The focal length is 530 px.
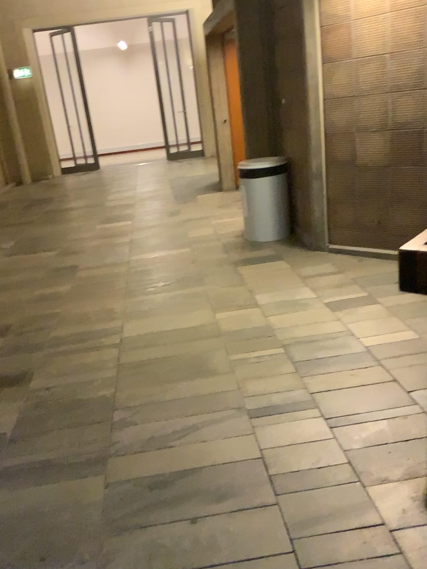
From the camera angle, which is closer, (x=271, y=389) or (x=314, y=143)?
(x=271, y=389)

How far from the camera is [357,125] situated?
3901 mm

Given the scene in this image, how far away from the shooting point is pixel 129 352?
3040 millimetres

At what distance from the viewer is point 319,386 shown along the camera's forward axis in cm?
248

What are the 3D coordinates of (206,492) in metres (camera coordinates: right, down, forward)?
(-0.02, 0.74, 1.90)

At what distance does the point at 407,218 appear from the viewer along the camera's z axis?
3.89 meters

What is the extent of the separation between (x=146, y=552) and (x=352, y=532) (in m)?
0.64

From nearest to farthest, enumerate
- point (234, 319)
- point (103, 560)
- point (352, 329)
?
point (103, 560), point (352, 329), point (234, 319)

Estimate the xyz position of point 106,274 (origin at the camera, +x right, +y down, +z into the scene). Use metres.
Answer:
(-0.89, -0.09, 4.42)

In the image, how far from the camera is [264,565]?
5.24 ft

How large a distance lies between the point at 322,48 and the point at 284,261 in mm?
1605

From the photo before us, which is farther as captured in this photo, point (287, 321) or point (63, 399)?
point (287, 321)

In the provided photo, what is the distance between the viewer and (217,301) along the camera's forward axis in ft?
11.8

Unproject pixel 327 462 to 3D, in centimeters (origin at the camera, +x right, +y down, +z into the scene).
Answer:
(42, 65, 199)

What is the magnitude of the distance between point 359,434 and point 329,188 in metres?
2.51

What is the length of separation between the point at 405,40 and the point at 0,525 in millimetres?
3542

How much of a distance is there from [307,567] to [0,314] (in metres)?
2.92

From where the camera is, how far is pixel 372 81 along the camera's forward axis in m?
3.71

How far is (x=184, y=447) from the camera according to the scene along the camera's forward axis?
2.16 m

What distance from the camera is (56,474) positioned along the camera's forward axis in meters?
2.08

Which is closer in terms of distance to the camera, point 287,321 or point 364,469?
point 364,469

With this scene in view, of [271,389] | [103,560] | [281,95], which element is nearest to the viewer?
[103,560]

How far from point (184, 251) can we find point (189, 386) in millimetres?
2341
